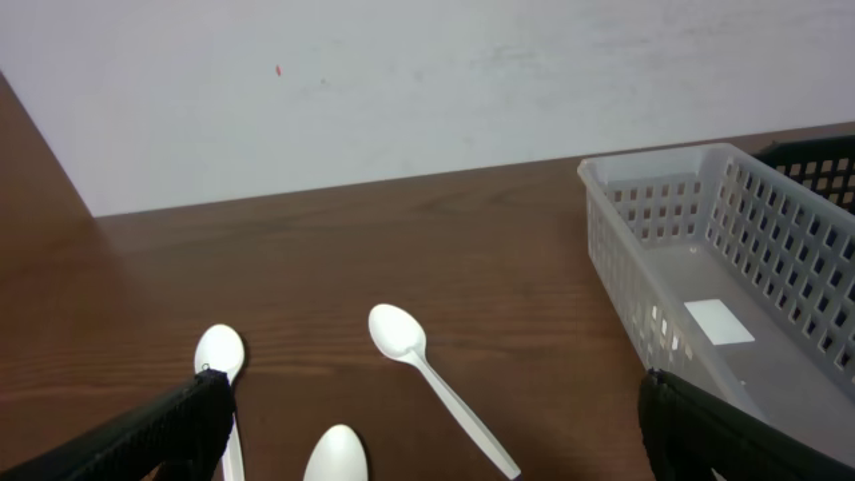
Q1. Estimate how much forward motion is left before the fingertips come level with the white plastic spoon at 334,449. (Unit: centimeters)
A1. 10.8 centimeters

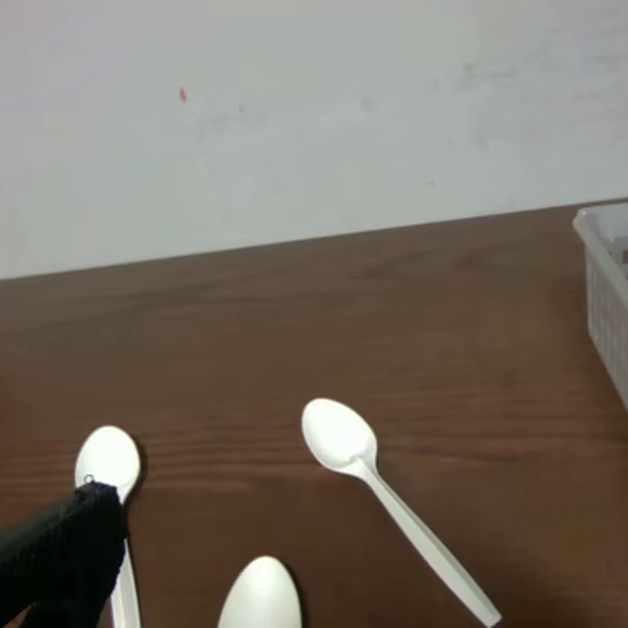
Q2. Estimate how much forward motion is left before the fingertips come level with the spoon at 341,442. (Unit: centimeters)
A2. 19.4 centimeters

